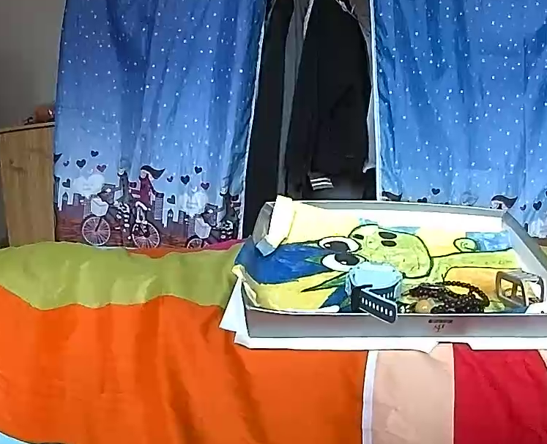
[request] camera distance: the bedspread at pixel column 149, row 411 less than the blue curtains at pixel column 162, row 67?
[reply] Yes.
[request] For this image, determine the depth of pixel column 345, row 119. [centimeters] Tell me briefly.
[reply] Pixel column 345, row 119 is at a depth of 127.1 centimeters.
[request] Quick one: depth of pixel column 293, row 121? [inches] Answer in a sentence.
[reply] From the viewpoint of this photo, pixel column 293, row 121 is 49.4 inches away.
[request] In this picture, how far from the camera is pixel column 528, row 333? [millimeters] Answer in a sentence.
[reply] The z-distance from the camera to pixel column 528, row 333 is 390 millimeters.
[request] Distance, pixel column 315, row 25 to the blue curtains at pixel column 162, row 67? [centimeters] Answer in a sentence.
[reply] The Euclidean distance from pixel column 315, row 25 to the blue curtains at pixel column 162, row 67 measures 44.4 centimeters.
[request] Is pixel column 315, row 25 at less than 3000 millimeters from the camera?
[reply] Yes.
